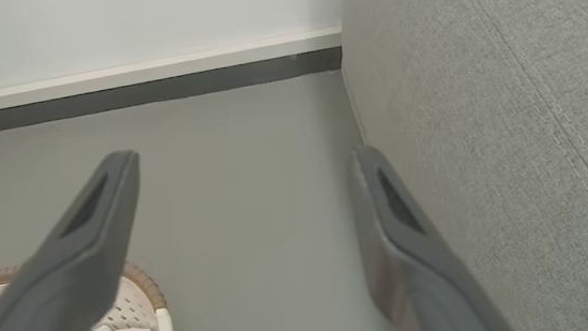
How far does the spot at pixel (391, 201) lie from the point of view of this shot? I need it in centimetres. No need to be exact. Leave out the unit.
Answer: 10
Would you say the spot at pixel (101, 88) lies more than 54 centimeters from where the camera is? (yes/no)
Answer: Yes
Guess how far the spot at pixel (558, 98) is from the lens. I need it in centimetres. No need to be exact. Leave out the unit.
Answer: 27
